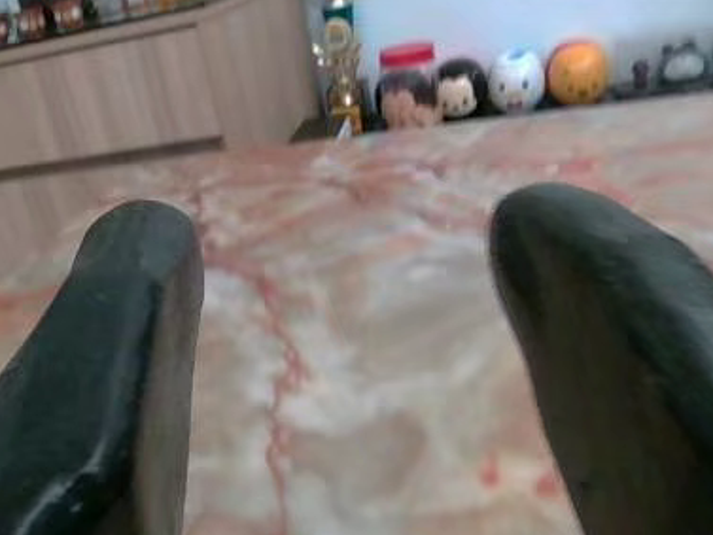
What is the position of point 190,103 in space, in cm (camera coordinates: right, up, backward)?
(-22.5, 22.1, -99.1)

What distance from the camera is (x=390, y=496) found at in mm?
338

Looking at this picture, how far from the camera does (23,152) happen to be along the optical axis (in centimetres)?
106.4

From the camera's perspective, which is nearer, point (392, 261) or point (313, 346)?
point (313, 346)

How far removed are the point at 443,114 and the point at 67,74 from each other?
0.68 m

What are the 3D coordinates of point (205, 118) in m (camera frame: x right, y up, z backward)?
(-0.205, 0.202, -0.997)

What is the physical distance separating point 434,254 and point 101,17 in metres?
0.77

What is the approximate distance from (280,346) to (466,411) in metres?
0.13

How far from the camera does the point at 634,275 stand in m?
0.07

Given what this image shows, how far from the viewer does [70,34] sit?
3.214ft

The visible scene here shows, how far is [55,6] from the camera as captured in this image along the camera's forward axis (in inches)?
39.71

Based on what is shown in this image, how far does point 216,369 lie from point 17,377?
39.5cm

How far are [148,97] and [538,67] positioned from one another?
0.73 metres

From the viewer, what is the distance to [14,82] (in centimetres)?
101.4

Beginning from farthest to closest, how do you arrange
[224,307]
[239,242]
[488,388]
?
1. [239,242]
2. [224,307]
3. [488,388]

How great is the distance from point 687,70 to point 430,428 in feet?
3.99

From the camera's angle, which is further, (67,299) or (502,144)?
(502,144)

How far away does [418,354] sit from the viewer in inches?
17.26

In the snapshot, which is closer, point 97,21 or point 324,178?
point 324,178

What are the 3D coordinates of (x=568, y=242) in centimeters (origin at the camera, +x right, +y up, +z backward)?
(2.3, 0.3, -8.6)

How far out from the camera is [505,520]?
31.7 cm

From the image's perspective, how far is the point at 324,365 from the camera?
44.2cm

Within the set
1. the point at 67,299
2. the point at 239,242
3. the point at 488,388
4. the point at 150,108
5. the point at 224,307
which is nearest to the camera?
the point at 67,299
